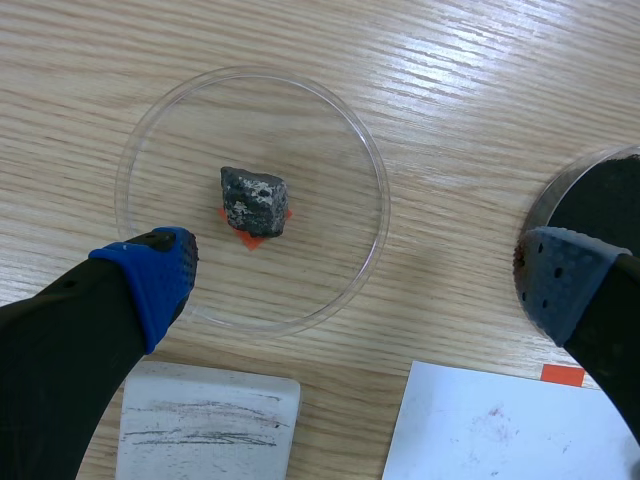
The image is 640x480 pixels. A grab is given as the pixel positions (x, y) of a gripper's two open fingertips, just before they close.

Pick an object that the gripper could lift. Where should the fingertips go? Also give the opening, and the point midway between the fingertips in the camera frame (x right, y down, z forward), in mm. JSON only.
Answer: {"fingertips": [[210, 140], [297, 255]], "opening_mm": 49, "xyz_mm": [-24, -17, 137]}

